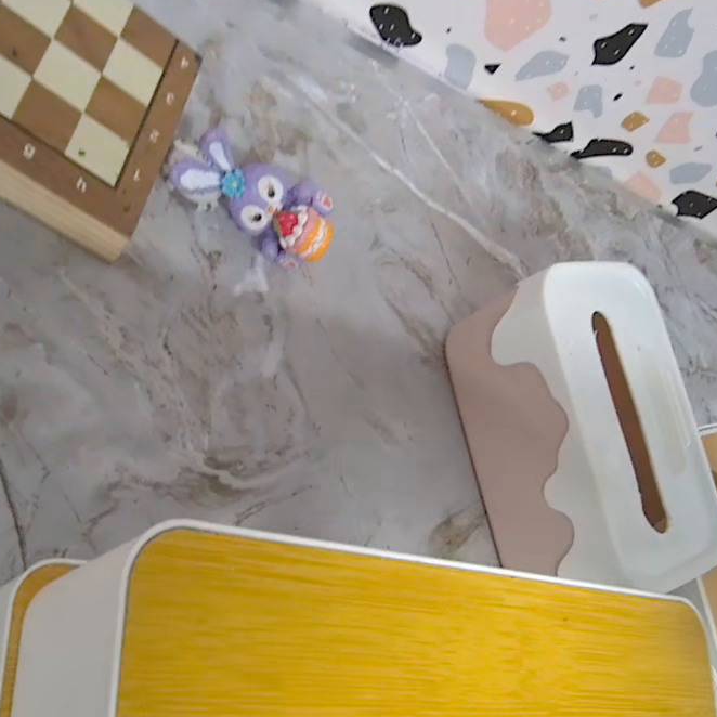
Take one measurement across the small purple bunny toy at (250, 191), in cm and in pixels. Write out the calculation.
Actual span ~ 8.1 cm
Edges: (203, 158), (329, 248)
Apparent span = sqrt((329 - 203)**2 + (248 - 158)**2) = 155 px
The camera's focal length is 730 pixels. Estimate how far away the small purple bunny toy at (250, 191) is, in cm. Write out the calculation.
Depth = focal length * actual span / apparent span = 730 * 8.1 / 155 = 38.1 cm
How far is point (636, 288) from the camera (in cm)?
47.9
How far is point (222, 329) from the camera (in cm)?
39.6
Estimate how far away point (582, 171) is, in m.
0.677
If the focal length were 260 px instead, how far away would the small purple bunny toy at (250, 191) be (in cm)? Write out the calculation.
Depth = focal length * actual span / apparent span = 260 * 8.1 / 155 = 13.6 cm
